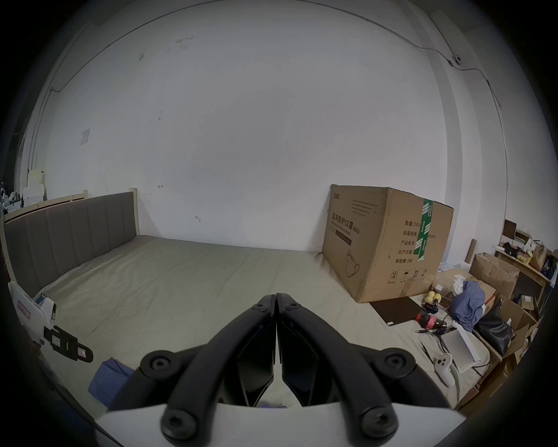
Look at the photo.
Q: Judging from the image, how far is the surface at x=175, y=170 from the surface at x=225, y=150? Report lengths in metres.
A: 0.402 m
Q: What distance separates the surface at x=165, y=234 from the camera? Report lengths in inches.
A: 43.7 in
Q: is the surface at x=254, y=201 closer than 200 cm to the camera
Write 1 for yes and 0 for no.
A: 1
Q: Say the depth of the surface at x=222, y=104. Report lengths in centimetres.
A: 92.0 cm
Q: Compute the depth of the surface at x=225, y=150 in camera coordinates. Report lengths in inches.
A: 39.6 in
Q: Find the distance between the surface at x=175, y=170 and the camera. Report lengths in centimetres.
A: 100.8 cm
